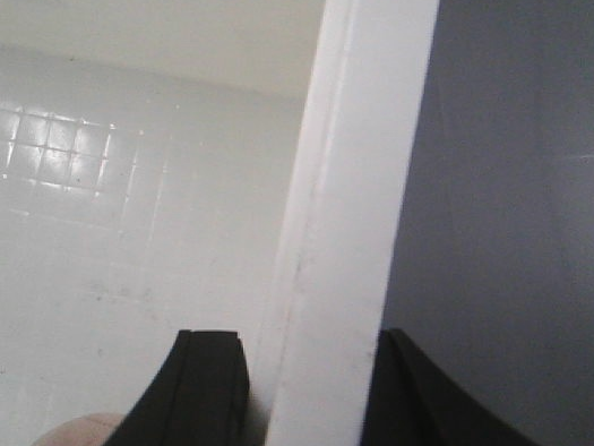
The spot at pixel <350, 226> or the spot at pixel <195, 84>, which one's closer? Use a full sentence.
Comparing the spot at pixel <195, 84> with the spot at pixel <350, 226>, the nearer to the camera is the spot at pixel <350, 226>.
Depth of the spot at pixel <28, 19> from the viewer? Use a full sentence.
In camera coordinates, the spot at pixel <28, 19> has a depth of 0.282m.
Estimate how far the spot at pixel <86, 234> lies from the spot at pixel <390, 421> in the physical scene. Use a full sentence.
As the crow flies, the spot at pixel <390, 421> to the spot at pixel <86, 234> is 0.265m.
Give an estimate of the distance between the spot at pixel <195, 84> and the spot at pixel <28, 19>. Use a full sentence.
Going straight from the spot at pixel <195, 84> to the spot at pixel <28, 19> covers 0.088m.
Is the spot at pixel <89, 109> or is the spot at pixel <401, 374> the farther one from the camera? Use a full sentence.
Comparing the spot at pixel <89, 109> with the spot at pixel <401, 374>, the object at greater depth is the spot at pixel <89, 109>.
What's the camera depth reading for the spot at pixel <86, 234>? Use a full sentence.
Along the camera's viewing axis, the spot at pixel <86, 234> is 0.316m out.
